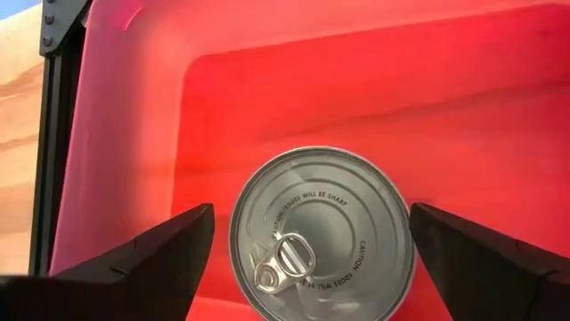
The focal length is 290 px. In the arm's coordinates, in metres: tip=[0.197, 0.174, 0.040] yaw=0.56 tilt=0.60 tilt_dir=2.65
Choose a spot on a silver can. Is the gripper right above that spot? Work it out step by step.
Silver can: pixel (322, 234)
Where the gripper would land: (322, 213)
Offset right in the image: about 0.001 m
Offset up in the image: about -0.009 m
Image right, in the arm's axes = (cos(yaw), sin(yaw)) = (cos(0.56), sin(0.56)) = (0.847, 0.531)
Image up, in the arm's axes = (-sin(yaw), cos(yaw)) = (-0.531, 0.847)
Move = offset right * image right + offset up * image up = 0.001 * (0.847, 0.531) + (-0.009) * (-0.531, 0.847) = (0.006, -0.007) m
Goal = tip + move = (0.197, 0.174) + (0.006, -0.007) = (0.203, 0.167) m
Distance to move = sqrt(0.006^2 + (-0.007)^2) = 0.009 m
Lined up (within 0.02 m)? 0.009 < 0.02, so yes
